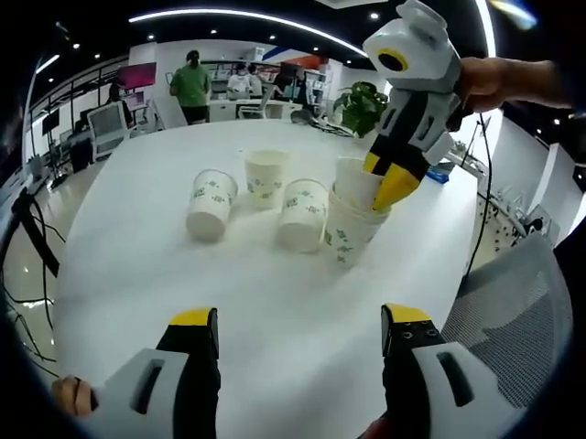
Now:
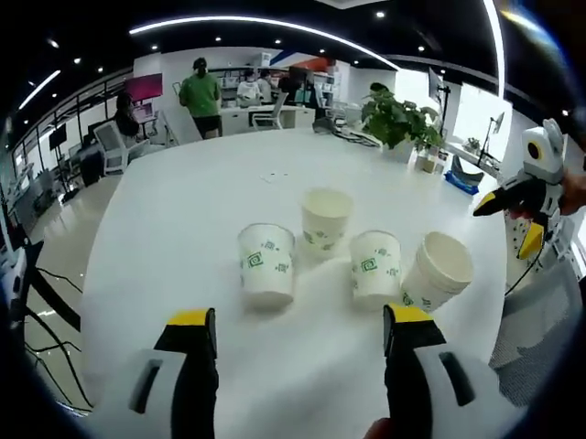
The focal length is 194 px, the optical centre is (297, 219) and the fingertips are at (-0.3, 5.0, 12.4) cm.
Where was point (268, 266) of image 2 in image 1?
[207, 196]
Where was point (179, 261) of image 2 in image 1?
[148, 209]
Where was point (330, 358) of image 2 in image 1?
[249, 283]
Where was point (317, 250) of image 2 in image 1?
[256, 199]
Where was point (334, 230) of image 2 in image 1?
[269, 178]
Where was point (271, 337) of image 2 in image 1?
[202, 260]
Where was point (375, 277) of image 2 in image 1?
[294, 211]
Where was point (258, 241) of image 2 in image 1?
[204, 181]
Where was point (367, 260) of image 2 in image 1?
[291, 199]
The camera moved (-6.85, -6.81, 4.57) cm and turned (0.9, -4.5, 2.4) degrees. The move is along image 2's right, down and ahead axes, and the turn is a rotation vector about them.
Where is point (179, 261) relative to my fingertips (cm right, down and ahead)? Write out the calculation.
In image 1: (148, 209)
Lens distortion: too large to triangulate
Depth ~ 24.9 cm
Right of the camera ~ -18.0 cm
Down from the camera ~ 6.3 cm
From the fingertips = (right, down, depth) - fingertips = (-18.0, 6.3, 24.9) - (-0.3, 5.0, 12.4) = (-17.7, 1.3, 12.5) cm
Between the fingers? no
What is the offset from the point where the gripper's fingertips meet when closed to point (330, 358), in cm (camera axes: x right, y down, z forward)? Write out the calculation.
In image 1: (249, 283)
Lens distortion: too large to triangulate
Depth ~ 16.2 cm
Right of the camera ~ 3.5 cm
Down from the camera ~ 14.6 cm
From the fingertips = (right, down, depth) - fingertips = (3.5, 14.6, 16.2) - (-0.3, 5.0, 12.4) = (3.8, 9.6, 3.8) cm
Between the fingers? no
